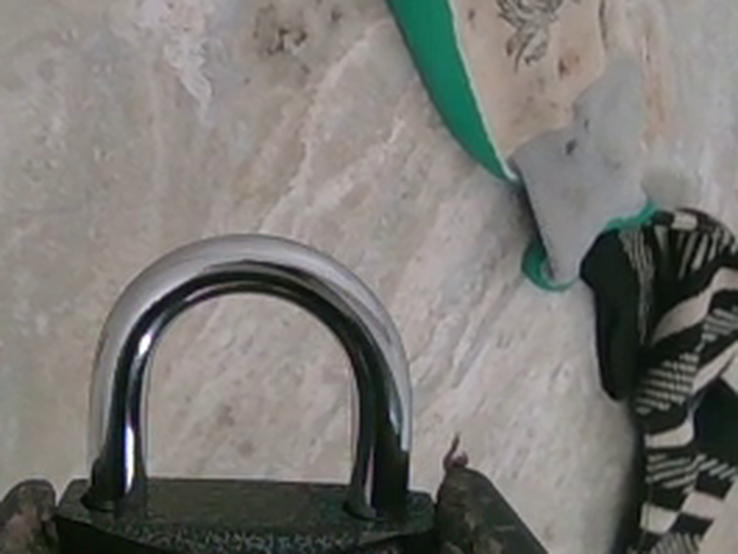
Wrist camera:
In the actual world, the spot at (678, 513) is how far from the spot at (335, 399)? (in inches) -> ~8.0 inches
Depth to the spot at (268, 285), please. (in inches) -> ~3.8 inches
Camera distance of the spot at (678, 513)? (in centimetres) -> ~48.1 centimetres
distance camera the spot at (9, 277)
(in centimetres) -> ~25.0 centimetres
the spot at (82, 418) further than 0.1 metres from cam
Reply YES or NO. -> YES
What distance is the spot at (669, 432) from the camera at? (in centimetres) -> ~46.6 centimetres
